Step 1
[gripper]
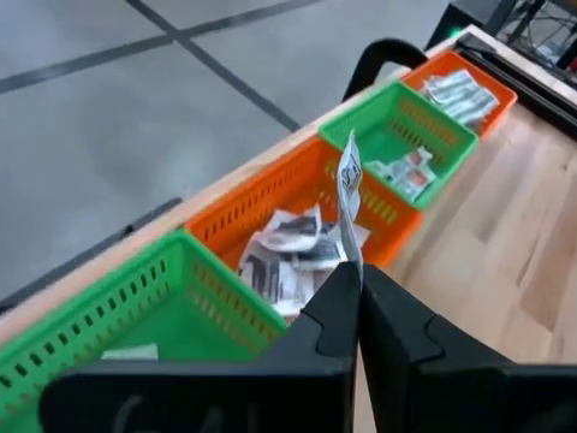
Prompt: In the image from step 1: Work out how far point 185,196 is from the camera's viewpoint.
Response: Approximately 54.0 in.

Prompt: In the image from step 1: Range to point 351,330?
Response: 2.7 in or so.

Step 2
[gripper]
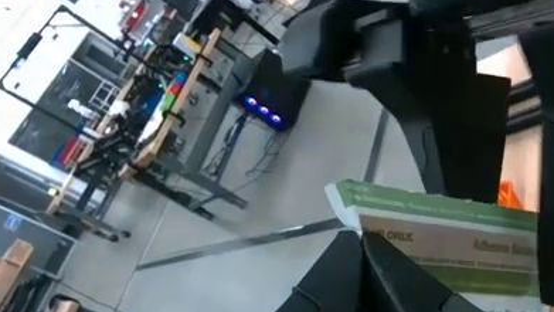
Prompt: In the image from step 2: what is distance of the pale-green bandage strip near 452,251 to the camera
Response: That's 4.6 in.

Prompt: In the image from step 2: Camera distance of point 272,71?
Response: The camera is 144.9 in from point 272,71.

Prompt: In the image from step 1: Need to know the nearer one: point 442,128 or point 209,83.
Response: The closer one is point 442,128.

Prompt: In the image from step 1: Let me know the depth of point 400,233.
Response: About 11.6 in.

